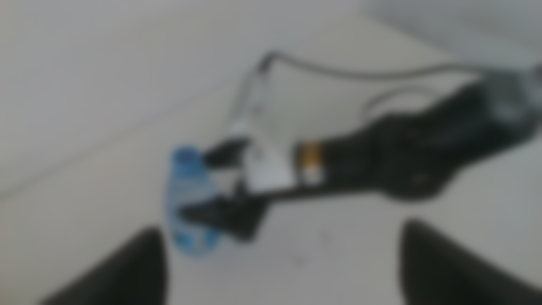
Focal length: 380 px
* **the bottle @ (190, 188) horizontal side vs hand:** left
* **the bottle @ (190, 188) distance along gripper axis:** 25.7 centimetres
